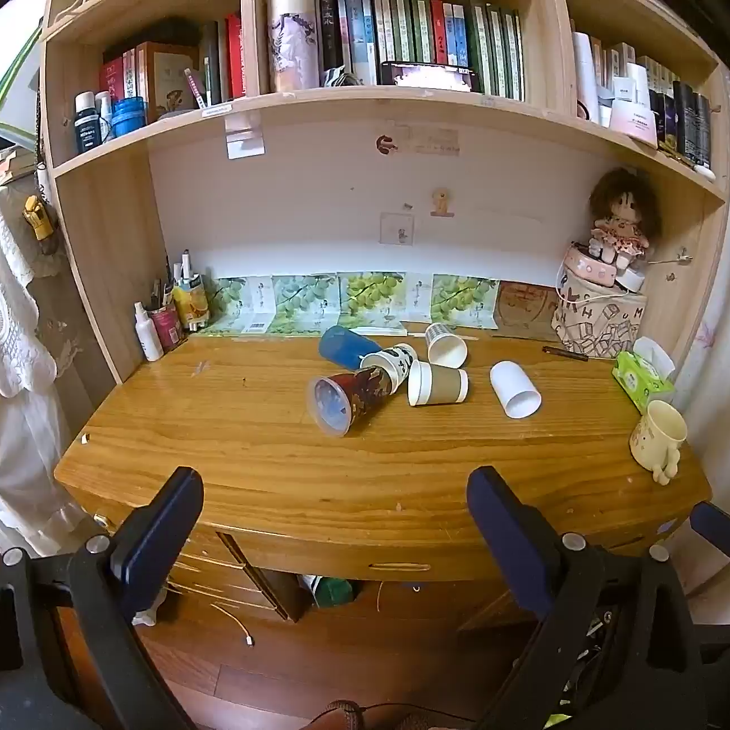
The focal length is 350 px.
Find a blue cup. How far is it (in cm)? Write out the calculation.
Location: (345, 346)
Edge pixels: (341, 365), (356, 333)
Size in the image = sqrt((356 - 341)**2 + (365 - 333)**2) = 35 px
Real size ~ 6.3 cm
Distance from the camera = focal length * real size / size in the image = 350 * 6.3 / 35 = 63.0 cm
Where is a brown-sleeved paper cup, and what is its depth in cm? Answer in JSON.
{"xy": [437, 383], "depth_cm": 49.2}
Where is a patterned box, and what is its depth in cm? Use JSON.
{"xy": [603, 304], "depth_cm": 52.4}
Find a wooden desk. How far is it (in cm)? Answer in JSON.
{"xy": [229, 450], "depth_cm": 47.7}
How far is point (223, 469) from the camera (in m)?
0.448
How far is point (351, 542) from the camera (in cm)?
35.6
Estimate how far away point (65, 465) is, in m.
0.446
